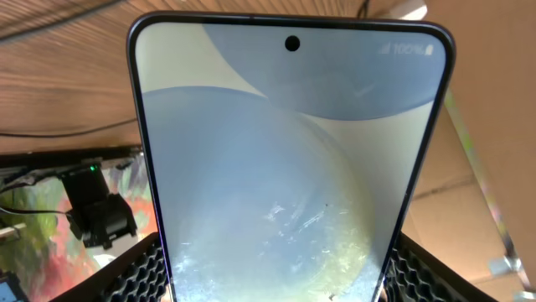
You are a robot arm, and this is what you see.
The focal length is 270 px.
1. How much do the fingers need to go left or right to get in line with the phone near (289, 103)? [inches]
About 0.2in to the right.
